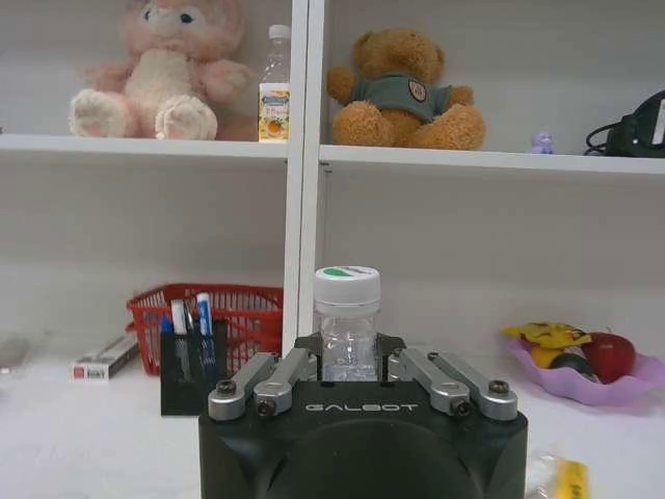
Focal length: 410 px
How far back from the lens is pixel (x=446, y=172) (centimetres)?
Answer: 58.3 cm from the camera.
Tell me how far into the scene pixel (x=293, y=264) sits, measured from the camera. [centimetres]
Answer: 51.5 cm.
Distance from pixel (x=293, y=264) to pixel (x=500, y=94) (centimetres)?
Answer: It's about 48.9 cm.
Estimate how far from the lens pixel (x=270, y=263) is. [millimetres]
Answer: It's 758 mm away.
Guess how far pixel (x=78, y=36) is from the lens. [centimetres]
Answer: I'd estimate 72.0 cm.
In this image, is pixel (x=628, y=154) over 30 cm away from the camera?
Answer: yes
